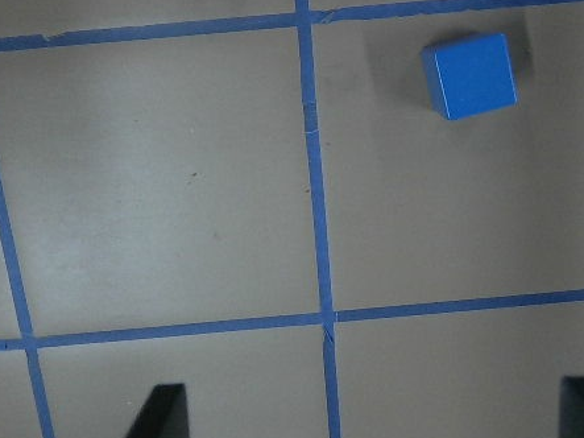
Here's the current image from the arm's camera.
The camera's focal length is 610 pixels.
(1) what depth is the blue block at
Solution: I'd estimate 41.0 cm.
(2) Quick one: is the blue block under 3 cm wide?
Solution: no
